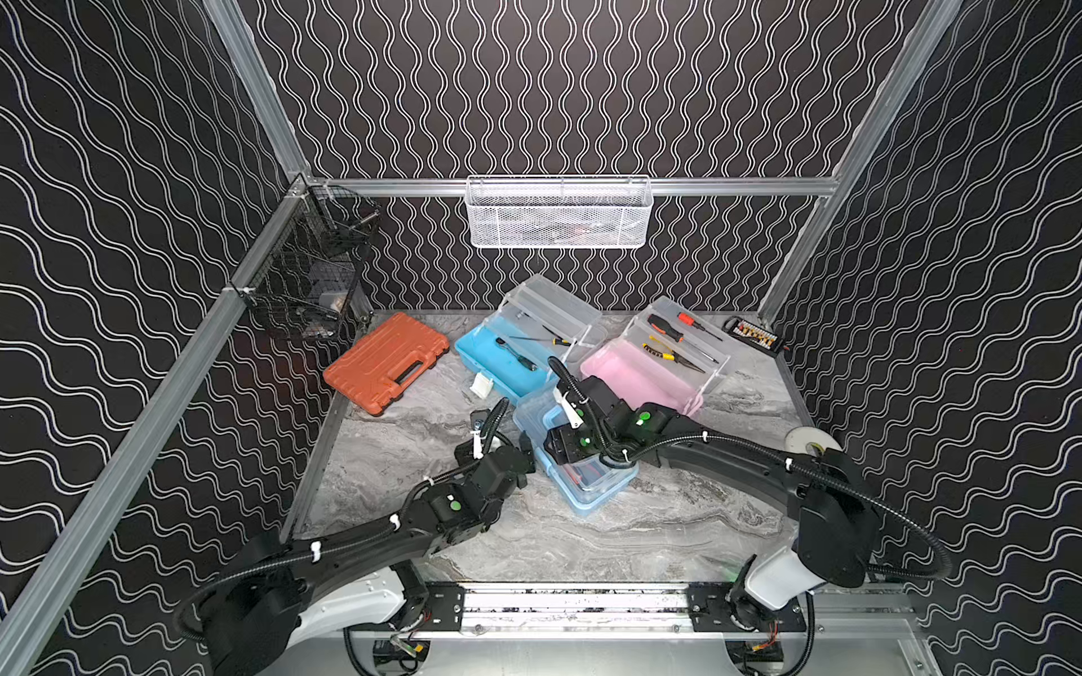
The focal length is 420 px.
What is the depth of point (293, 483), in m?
0.926
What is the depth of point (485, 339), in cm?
112.0
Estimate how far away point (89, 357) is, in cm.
114.3
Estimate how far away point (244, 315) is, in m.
0.715
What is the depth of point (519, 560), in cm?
81.6
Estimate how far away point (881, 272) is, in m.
0.833
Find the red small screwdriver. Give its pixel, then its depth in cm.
(688, 319), 104.7 cm
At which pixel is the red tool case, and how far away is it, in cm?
(371, 374), 102.7 cm
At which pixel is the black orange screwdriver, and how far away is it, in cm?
(663, 326), 102.3 cm
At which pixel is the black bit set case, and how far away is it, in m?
(759, 336), 1.148 m
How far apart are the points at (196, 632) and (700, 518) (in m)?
0.808
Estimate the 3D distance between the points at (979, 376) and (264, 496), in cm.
123.9
